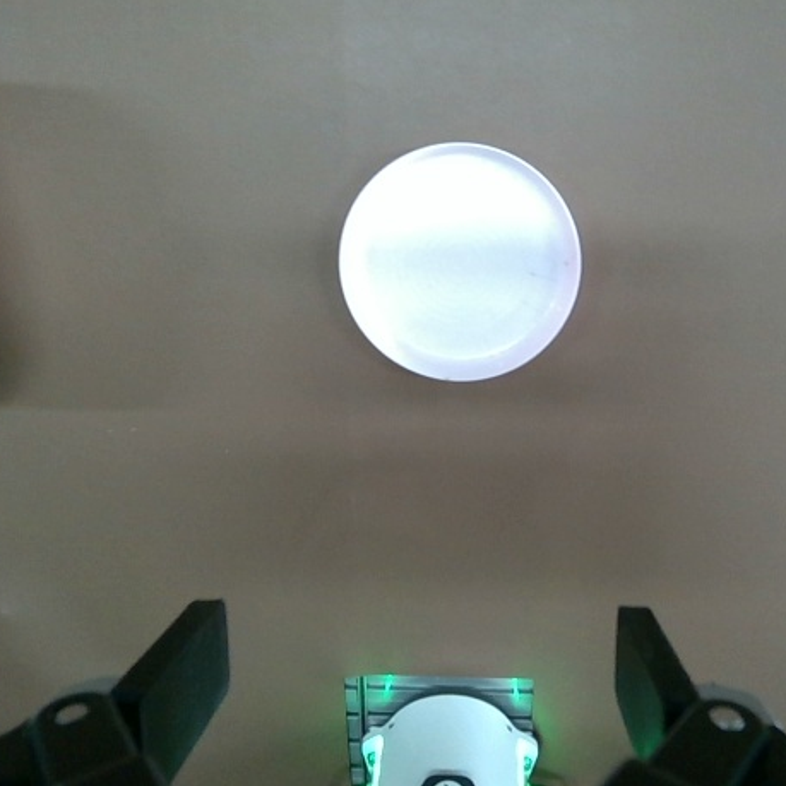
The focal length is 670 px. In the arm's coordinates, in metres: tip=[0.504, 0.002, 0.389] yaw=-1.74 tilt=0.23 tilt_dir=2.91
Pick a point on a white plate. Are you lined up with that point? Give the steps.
White plate: at (458, 252)
Going straight down, the gripper lands at: (459, 288)
Error right in the picture ≈ -0.001 m
Error up in the picture ≈ 0.029 m
Picture right, in the arm's axes = (cos(yaw), sin(yaw)) = (cos(-1.74), sin(-1.74)) = (-0.168, -0.986)
Picture up, in the arm's axes = (-sin(yaw), cos(yaw)) = (0.986, -0.168)
Move = error right × picture right + error up × picture up = -0.001 × (-0.168, -0.986) + 0.029 × (0.986, -0.168) = (0.029, -0.004) m
New position = tip + move = (0.504, 0.002) + (0.029, -0.004) = (0.533, -0.002) m
Distance to move = √(0.029² + (-0.004)²) = 0.029 m
Lined up (within 0.02 m)? 0.029 ≥ 0.02, so no
